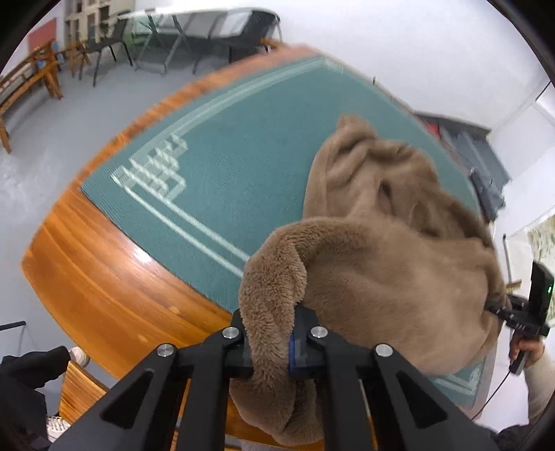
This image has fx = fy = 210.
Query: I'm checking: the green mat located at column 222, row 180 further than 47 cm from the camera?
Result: No
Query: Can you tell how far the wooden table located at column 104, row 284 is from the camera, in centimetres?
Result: It's roughly 12.6 cm from the lens.
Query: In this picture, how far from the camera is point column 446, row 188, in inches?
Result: Depth: 15.8 in.
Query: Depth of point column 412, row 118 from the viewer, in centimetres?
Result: Estimated at 54.1 cm.
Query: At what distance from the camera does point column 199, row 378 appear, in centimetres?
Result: About 5.2 cm from the camera.
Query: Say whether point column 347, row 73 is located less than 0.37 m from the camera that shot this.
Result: No
